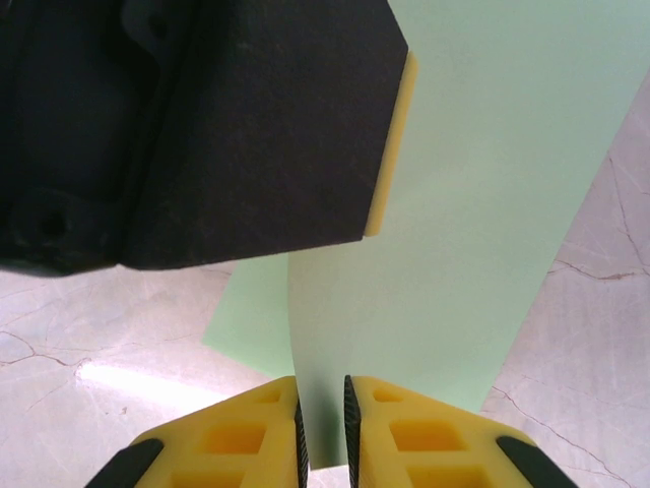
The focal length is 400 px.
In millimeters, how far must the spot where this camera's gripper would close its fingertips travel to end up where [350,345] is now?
45

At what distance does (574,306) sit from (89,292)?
17.1 centimetres

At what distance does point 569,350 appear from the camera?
5.53 inches

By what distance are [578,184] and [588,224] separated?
14mm

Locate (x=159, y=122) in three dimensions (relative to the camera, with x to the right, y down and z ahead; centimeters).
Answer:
(-1.9, -1.5, 4.7)

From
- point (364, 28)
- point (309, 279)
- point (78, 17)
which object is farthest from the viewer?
point (309, 279)

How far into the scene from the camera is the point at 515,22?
0.453ft

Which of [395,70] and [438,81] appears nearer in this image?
[395,70]

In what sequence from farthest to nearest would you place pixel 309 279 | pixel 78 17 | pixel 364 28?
1. pixel 309 279
2. pixel 364 28
3. pixel 78 17

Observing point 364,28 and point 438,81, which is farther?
point 438,81

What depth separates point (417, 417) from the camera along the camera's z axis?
0.228 ft

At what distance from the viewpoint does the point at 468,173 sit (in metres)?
0.138

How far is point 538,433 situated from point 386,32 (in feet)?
0.470

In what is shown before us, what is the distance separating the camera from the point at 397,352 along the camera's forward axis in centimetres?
13.8

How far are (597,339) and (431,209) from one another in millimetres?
75

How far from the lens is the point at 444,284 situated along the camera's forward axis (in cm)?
13.8

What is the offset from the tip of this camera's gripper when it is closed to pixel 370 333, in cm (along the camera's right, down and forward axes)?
(1.6, -0.5, 4.4)

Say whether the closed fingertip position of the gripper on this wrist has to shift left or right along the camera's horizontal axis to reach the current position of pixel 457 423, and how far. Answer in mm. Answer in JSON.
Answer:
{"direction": "right", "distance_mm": 22}

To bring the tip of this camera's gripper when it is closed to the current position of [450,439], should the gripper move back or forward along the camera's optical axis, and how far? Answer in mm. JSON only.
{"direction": "back", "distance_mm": 25}

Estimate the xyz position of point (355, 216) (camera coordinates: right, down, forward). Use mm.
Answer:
(6, -5, 66)

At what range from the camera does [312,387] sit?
0.283 ft

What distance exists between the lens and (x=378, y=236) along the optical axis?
0.454 ft

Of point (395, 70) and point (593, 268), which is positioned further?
point (593, 268)

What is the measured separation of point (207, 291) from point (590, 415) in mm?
143

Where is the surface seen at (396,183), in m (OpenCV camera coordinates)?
(0.027, -0.021, 0.139)

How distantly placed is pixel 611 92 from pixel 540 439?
0.125m

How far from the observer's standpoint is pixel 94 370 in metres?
0.140
